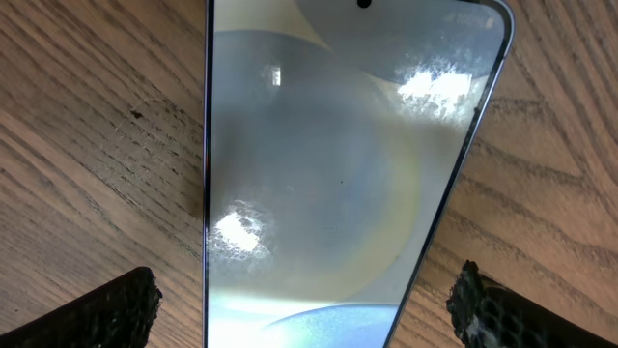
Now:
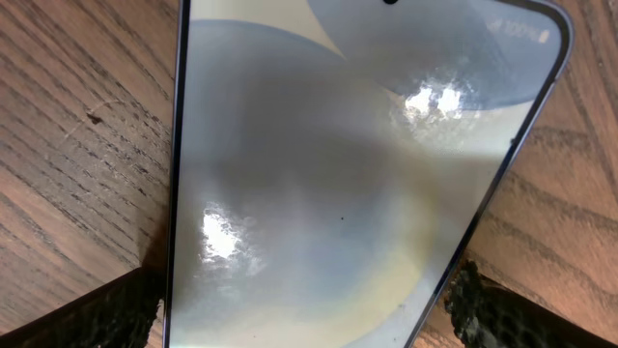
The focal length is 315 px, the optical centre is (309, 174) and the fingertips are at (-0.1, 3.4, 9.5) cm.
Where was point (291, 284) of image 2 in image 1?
[305, 244]
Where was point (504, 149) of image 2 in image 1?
[469, 117]
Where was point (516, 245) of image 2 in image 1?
[489, 202]
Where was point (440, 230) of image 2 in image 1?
[423, 189]
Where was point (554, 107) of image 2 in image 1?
[506, 80]
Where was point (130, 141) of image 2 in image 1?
[164, 131]
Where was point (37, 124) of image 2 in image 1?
[94, 121]
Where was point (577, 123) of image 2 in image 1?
[528, 92]
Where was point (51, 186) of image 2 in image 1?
[105, 170]
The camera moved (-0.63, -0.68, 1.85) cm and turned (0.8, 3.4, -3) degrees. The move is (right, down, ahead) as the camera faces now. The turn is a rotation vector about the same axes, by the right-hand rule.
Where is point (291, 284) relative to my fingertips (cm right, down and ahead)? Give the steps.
Same point in image 1: (305, 244)
Lens distortion: small
Corrected for the turn = (305, 244) rotated by (-0.8, -3.4, 3) degrees = (282, 248)
Shift in y = 248 - 284 = -36 px
Pixels from centre = 248 - 174 = 74 px
Depth = (focal length × move down - pixels from centre × move ahead) / shift = (315 × (-0.68) - 74 × 1.85) / (-36) = (-214.2 - 136.9) / (-36) = -351.1 / (-36) = 9.8 cm
Right of the camera = (x - centre x) × depth / focal length = (291 - 309) × 9.8 / 315 = -0.6 cm
Down from the camera = (y - centre y) × depth / focal length = (284 - 174) × 9.8 / 315 = 3.4 cm
Offset = (right, down, depth) - fingertips = (-0.6, 3.4, 9.8) - (-0.1, 3.4, 9.5) = (-0.5, 0.0, 0.3) cm
Is that point where the fingertips would close? yes
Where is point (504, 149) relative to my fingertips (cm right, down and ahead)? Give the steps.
Same point in image 1: (469, 117)
Lens distortion: small
Corrected for the turn = (469, 117) rotated by (-0.8, -3.4, 3) degrees = (448, 131)
Shift in x = 448 - 504 = -56 px
Pixels from centre = 448 - 309 = 139 px
Depth = (focal length × move right - pixels from centre × move ahead) / shift = (315 × (-0.63) - 139 × 1.85) / (-56) = (-198.45 - 257.15) / (-56) = -455.6 / (-56) = 8.1 cm
Right of the camera = (x - centre x) × depth / focal length = (504 - 309) × 8.1 / 315 = 5.0 cm
Down from the camera = (y - centre y) × depth / focal length = (149 - 174) × 8.1 / 315 = -0.6 cm
Offset = (right, down, depth) - fingertips = (5.0, -0.6, 8.1) - (-0.1, 3.4, 9.5) = (5.1, -4.0, -1.4) cm
Is that point where the fingertips would close? no
